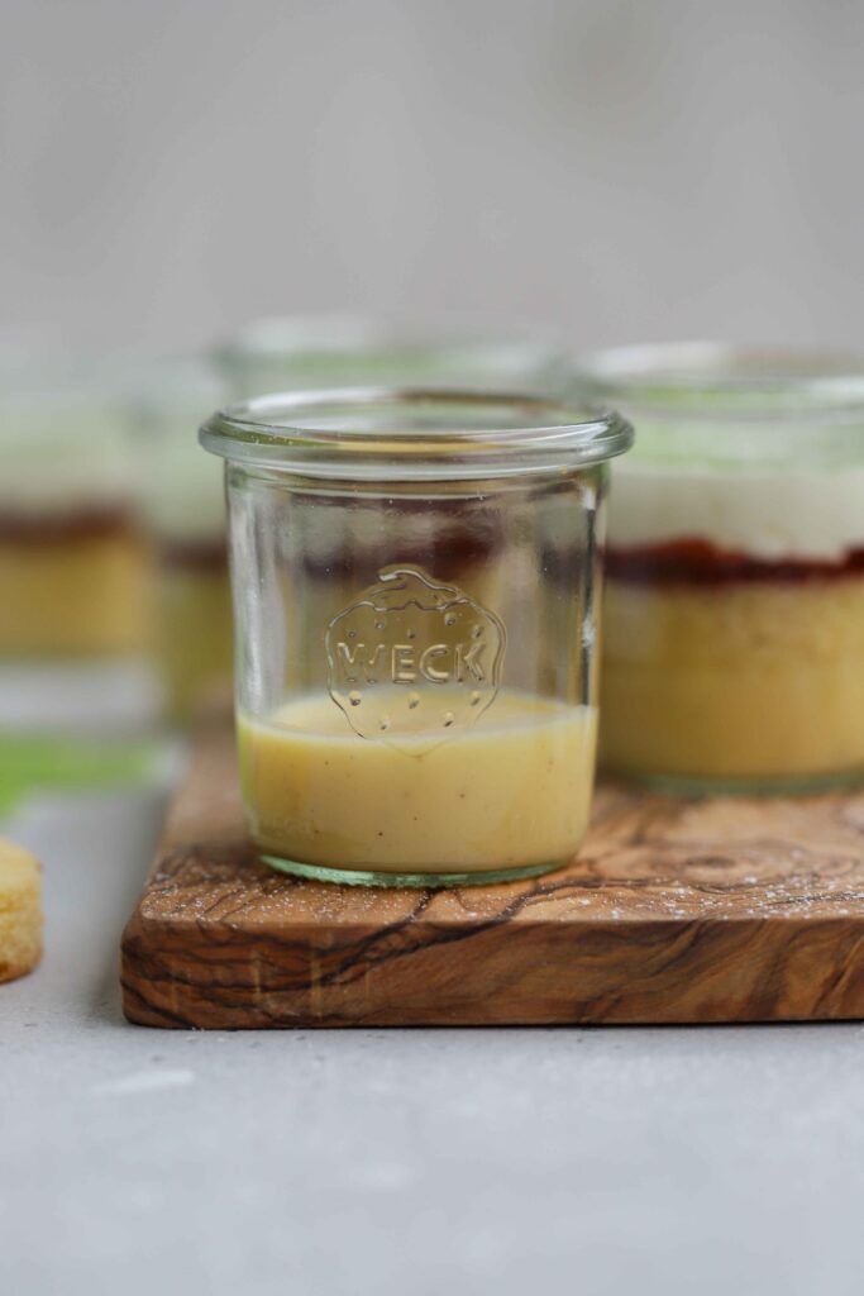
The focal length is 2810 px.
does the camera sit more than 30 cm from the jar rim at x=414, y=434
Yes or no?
yes
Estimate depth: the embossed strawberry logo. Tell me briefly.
About 45.1 cm from the camera.
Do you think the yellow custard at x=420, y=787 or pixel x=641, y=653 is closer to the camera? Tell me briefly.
I'd say the yellow custard at x=420, y=787.
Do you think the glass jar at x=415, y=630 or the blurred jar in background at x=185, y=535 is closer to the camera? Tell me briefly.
The glass jar is in front.
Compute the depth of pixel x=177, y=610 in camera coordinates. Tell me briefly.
About 61.8 cm from the camera.
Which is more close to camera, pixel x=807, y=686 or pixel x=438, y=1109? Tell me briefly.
That's pixel x=438, y=1109.
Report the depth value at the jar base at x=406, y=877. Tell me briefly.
Estimated at 45.2 cm.
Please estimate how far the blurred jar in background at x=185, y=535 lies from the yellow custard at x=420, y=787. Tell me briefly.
I get 18.0 cm.
